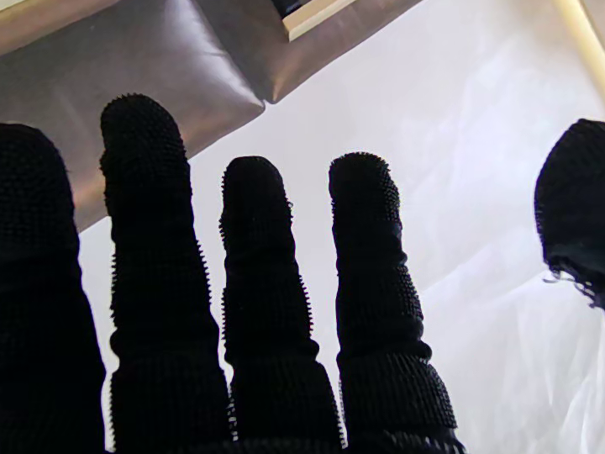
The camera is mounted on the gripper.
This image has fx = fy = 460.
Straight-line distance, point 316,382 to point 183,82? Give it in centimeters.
48.7 cm.
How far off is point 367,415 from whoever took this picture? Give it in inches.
3.8 in.
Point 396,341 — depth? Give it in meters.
0.106 m.
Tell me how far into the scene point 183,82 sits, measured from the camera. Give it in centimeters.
51.9 cm.
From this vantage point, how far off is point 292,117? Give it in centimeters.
57.4 cm.
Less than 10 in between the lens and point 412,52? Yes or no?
No.
